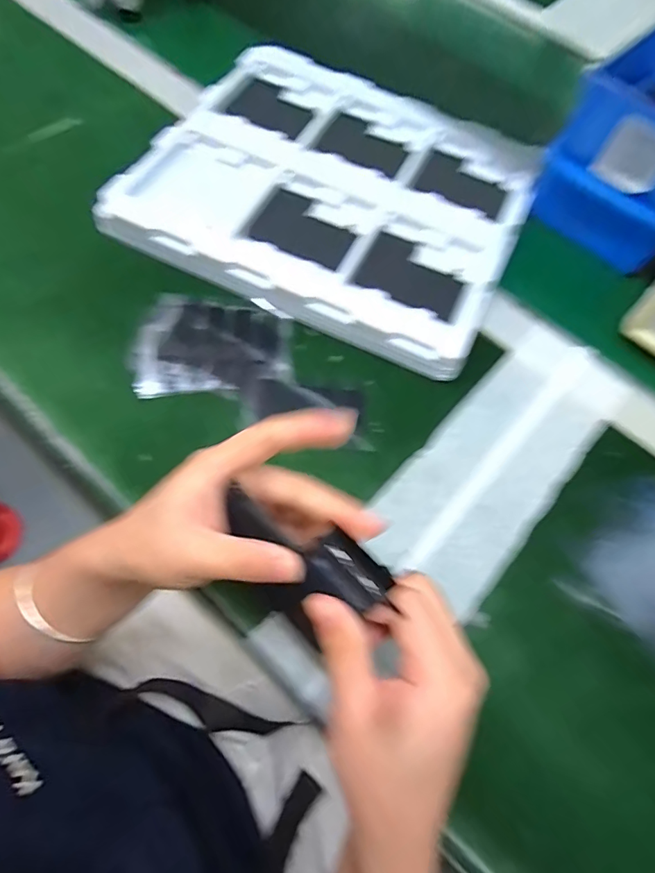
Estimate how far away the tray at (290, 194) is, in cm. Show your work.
Edges: (109, 180), (479, 331)
Actual span ≈ 36.8 cm
Span in the image = sqrt((479 - 109)^2 + (331 - 180)^2) = 400 px
Focal length ≈ 470 px
Depth = focal length * actual span / span in the image = 470 * 36.8 / 400 = 43.2 cm
